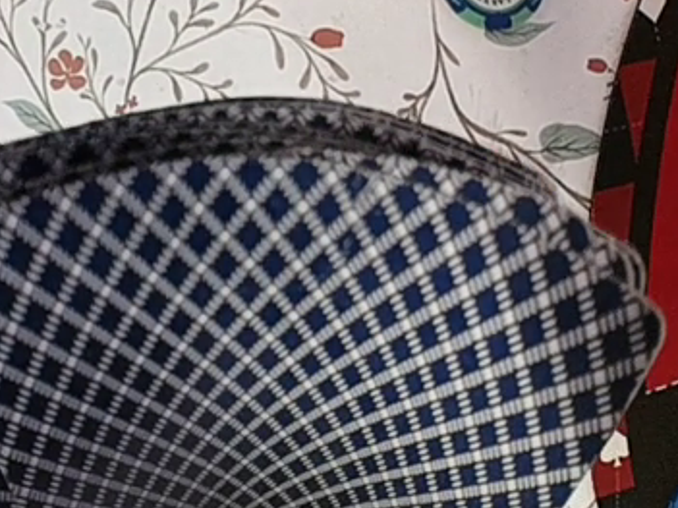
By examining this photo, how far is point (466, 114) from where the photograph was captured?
0.742ft

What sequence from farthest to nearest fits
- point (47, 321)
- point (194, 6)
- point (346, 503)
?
point (194, 6)
point (346, 503)
point (47, 321)

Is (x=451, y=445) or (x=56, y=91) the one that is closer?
(x=451, y=445)

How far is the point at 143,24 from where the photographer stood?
8.57 inches

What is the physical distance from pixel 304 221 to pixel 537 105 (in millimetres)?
194

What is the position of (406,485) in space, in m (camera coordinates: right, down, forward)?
(0.008, 0.025, 0.067)

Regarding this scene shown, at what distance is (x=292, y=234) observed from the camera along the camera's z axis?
0.178ft

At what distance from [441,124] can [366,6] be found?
0.161 feet

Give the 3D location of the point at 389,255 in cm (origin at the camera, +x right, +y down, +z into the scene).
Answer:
(0.4, 0.0, 5.5)

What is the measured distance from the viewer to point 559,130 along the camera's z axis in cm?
22.7

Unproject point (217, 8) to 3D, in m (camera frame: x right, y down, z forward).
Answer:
(-0.042, -0.086, 0.217)

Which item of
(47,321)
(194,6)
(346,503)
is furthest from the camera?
(194,6)

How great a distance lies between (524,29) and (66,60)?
0.550ft

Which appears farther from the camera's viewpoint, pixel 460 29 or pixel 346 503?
pixel 460 29

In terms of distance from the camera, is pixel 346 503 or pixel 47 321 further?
pixel 346 503

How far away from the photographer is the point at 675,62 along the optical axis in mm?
222

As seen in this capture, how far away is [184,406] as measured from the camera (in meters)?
0.06

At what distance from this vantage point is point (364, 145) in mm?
53

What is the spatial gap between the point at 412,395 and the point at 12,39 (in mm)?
222

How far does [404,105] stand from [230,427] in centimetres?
17.7

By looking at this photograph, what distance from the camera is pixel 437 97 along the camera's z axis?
225mm

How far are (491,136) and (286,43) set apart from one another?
0.260ft

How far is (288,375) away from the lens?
0.06 m
